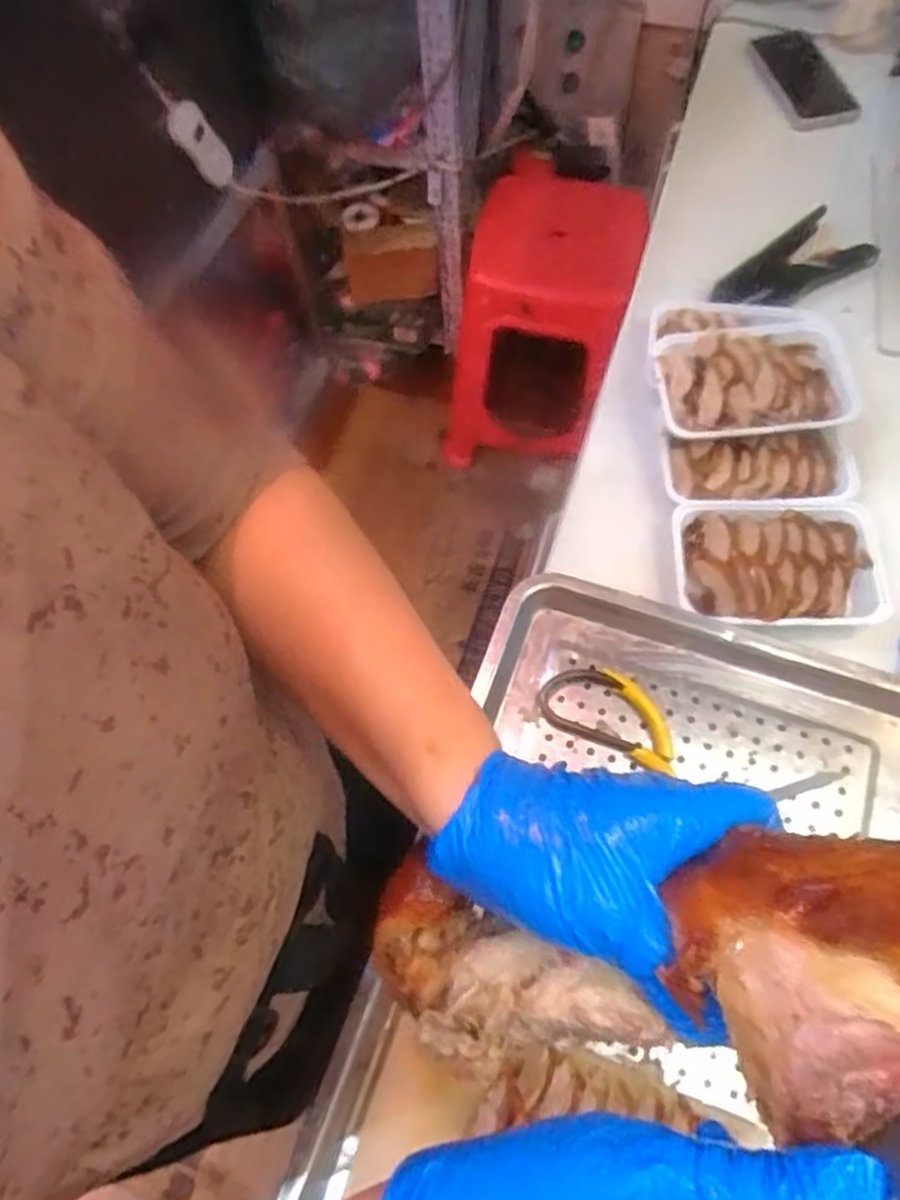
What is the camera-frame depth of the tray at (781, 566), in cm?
63.3
